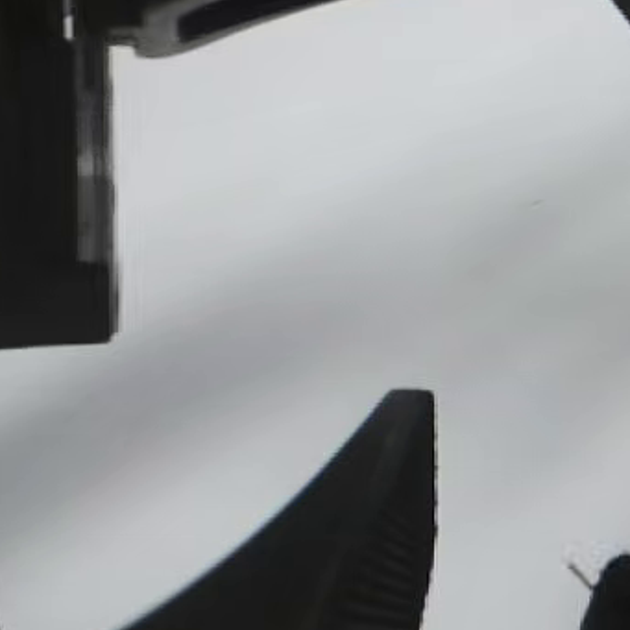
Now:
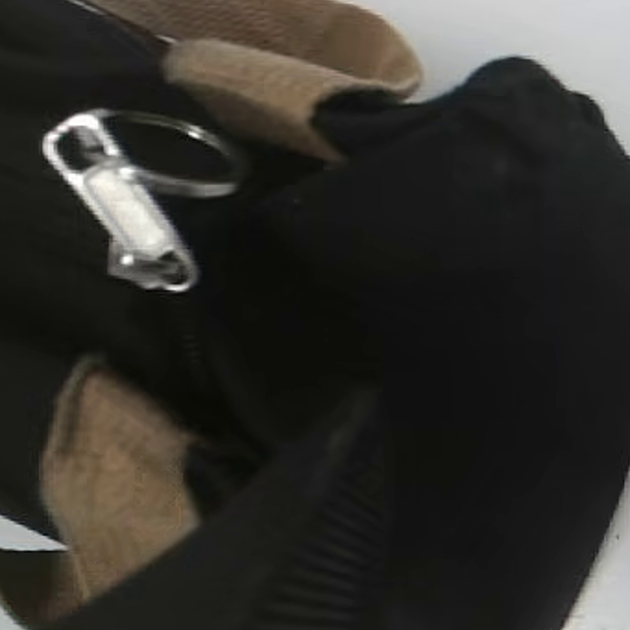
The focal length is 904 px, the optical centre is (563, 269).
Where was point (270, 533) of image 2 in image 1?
on the gripper
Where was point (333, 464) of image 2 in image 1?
on the gripper
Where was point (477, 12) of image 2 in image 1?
out of view
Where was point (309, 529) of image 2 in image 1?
on the gripper
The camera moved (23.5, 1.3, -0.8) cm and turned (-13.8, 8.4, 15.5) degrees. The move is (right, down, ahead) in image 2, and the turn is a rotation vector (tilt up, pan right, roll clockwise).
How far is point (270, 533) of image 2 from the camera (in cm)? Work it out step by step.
In image 1: it moves with the camera, so can't triangulate
Estimated depth ≈ 8.3 cm
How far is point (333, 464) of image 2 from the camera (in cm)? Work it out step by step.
In image 1: it moves with the camera, so can't triangulate
Estimated depth ≈ 9.5 cm
